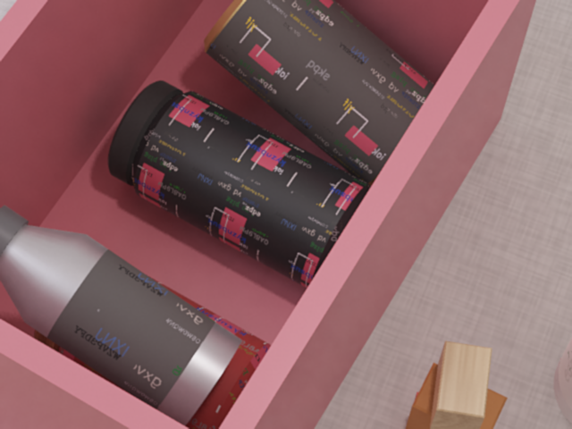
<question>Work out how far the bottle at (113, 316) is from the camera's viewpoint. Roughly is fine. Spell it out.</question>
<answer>Twenty-seven inches.</answer>
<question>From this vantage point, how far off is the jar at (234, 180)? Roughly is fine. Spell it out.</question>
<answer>Thirty-one inches.</answer>
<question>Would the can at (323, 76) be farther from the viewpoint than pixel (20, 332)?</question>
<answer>Yes.</answer>
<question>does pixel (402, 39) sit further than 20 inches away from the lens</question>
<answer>Yes.</answer>
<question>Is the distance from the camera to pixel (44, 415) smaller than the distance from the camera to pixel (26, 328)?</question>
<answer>Yes.</answer>
